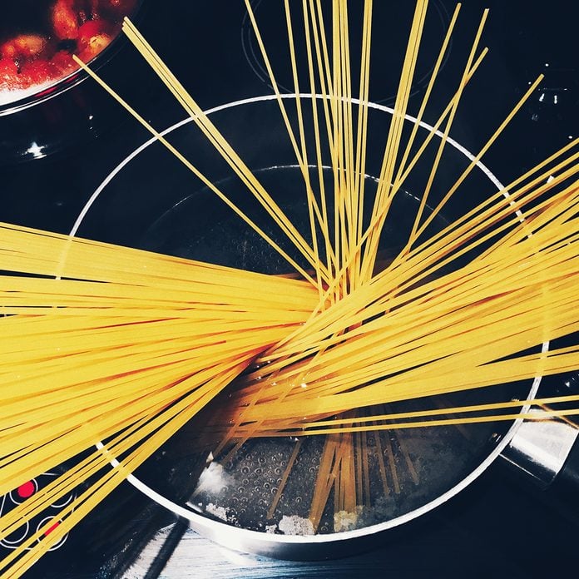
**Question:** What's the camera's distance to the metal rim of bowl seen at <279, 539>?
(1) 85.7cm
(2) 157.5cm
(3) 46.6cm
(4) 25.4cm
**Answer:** 3

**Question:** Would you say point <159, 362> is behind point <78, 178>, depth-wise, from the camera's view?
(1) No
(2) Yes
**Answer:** 1

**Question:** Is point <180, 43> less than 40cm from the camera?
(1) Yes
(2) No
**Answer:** 2

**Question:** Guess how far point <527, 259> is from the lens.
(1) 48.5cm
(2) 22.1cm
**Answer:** 1

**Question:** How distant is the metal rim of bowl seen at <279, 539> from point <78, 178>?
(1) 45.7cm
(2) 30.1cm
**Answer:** 2

